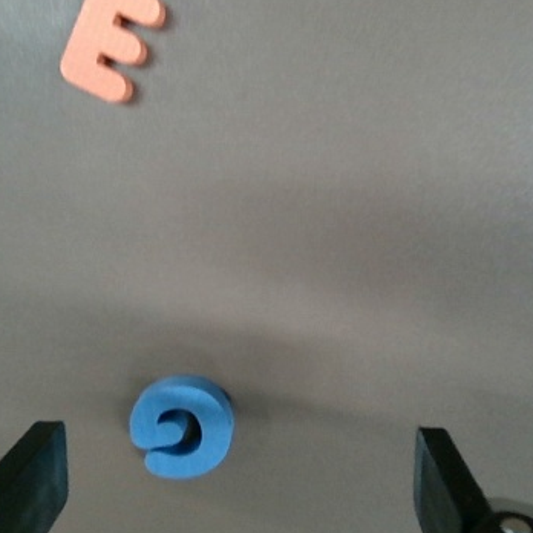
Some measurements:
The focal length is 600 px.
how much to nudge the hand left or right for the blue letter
0.021 m to the left.
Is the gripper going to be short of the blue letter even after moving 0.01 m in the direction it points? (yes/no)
Yes.
